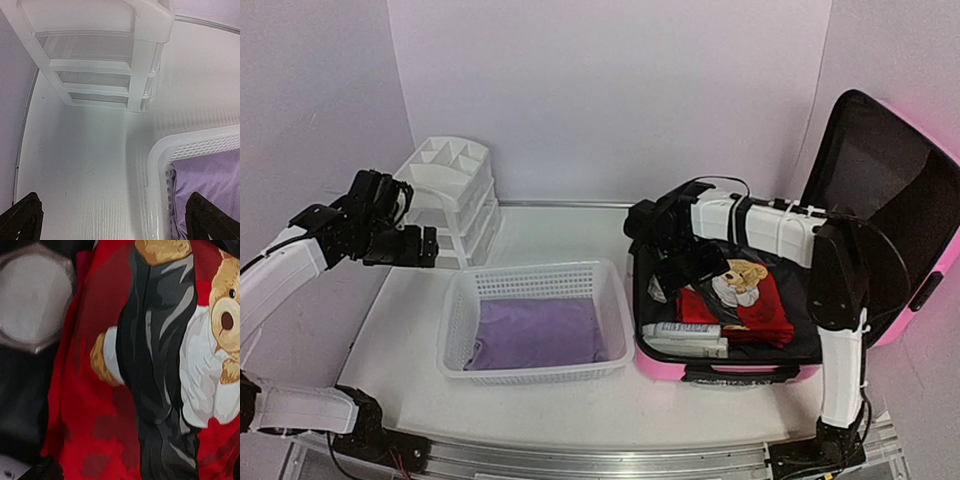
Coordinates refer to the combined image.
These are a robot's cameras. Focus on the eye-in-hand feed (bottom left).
* **distance, fingertips to the six-sided jar at [27, 297] (inches):** 4.5
* **distance, fingertips to the teddy bear at [160, 358] (inches):** 3.2
